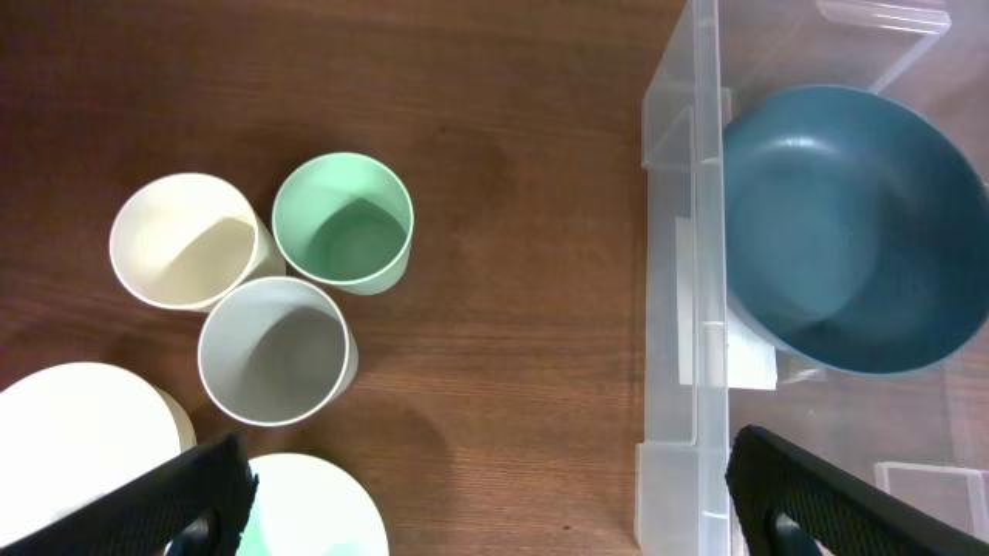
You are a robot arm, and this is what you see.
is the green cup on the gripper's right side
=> No
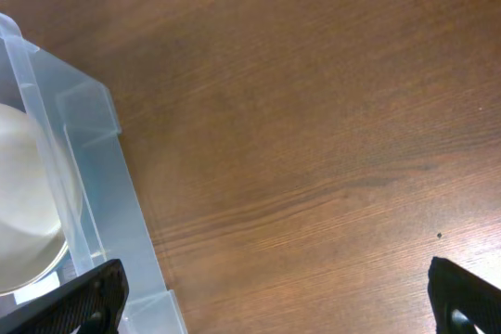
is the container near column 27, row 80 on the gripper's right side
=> No
